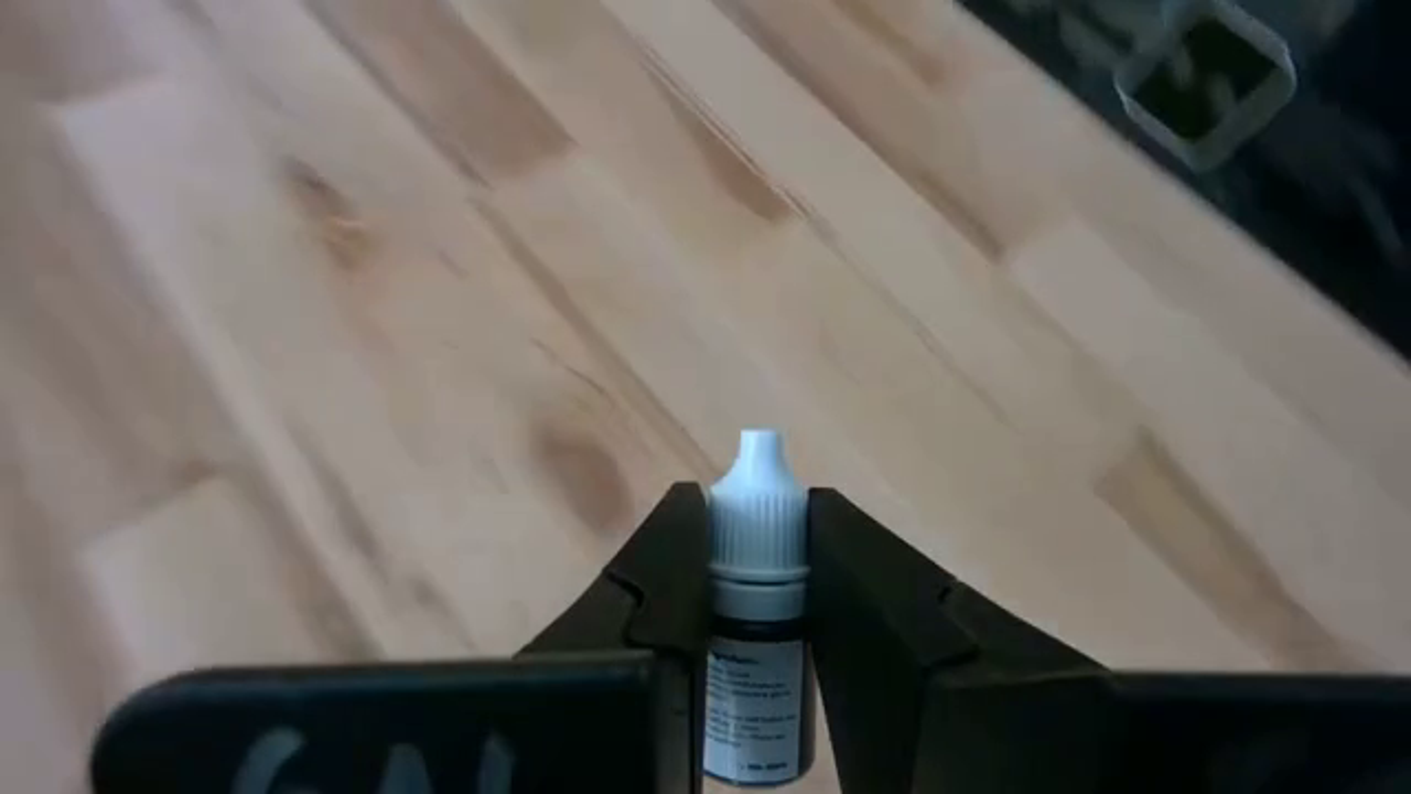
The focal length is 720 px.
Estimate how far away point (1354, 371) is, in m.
0.257
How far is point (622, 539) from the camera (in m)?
0.193
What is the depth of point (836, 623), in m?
0.084
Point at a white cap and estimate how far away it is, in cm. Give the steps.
Pixel: (757, 495)
Edges: (759, 431), (759, 581)
Apparent span = 581 - 431 = 150 px
Actual span ~ 2.2 cm
Distance = focal length * actual span / apparent span = 720 * 2.2 / 150 = 10.6 cm
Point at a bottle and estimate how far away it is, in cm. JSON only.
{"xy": [757, 658], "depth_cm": 9.7}
